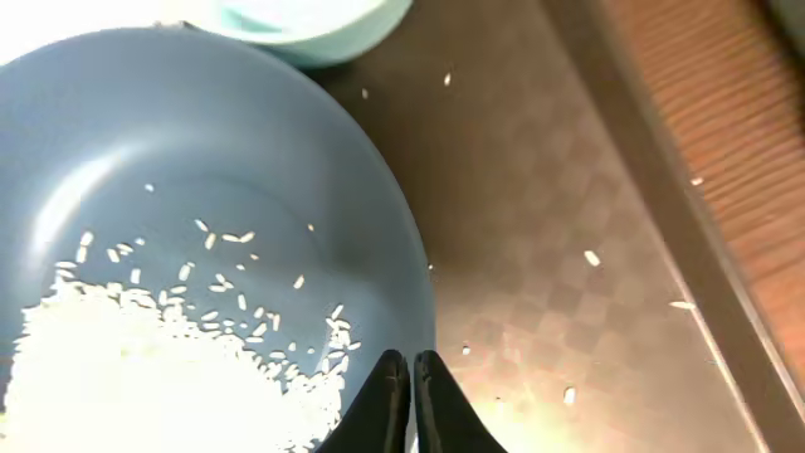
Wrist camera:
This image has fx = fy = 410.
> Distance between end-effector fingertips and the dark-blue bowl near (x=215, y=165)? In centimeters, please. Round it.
13 cm
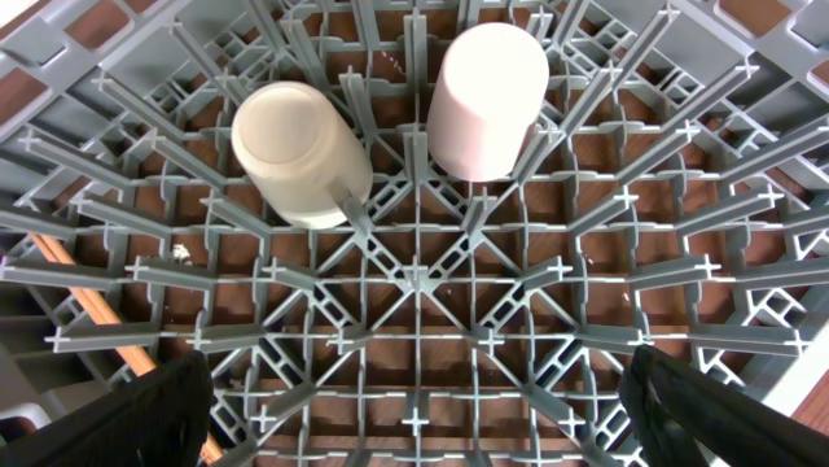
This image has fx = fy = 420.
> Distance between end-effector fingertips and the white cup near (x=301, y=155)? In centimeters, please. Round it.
15 cm
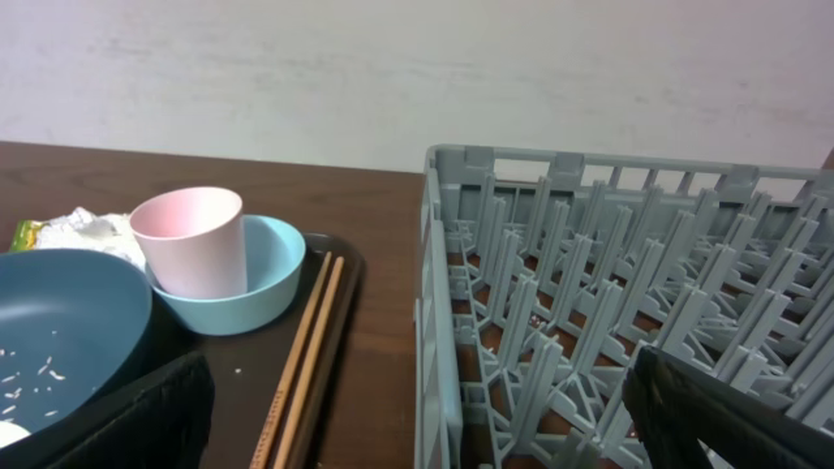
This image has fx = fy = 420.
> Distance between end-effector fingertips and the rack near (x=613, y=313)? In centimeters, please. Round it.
21 cm
